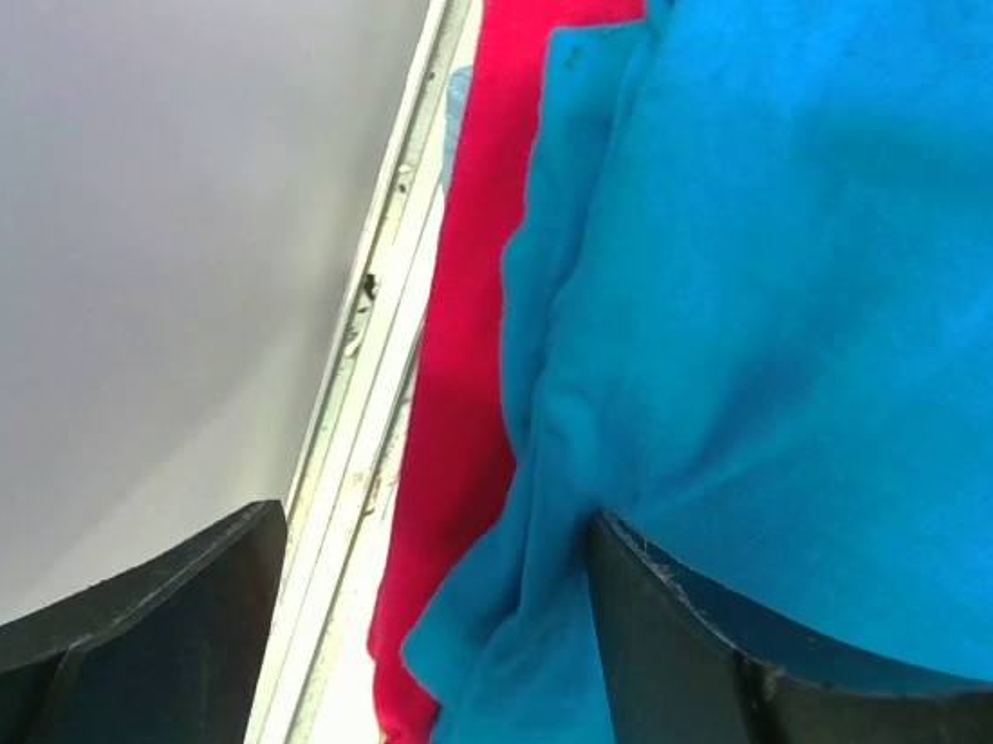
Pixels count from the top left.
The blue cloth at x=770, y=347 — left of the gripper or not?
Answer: No.
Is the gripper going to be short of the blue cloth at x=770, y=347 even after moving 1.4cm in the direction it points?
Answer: Yes.
